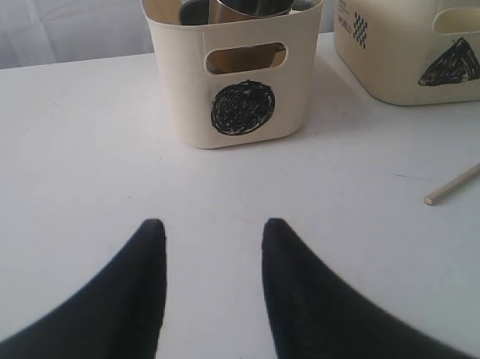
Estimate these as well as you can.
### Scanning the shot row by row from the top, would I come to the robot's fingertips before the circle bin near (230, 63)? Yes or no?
No

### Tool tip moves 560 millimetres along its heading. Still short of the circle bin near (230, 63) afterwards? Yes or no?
No

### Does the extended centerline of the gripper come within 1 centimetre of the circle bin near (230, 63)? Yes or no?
No

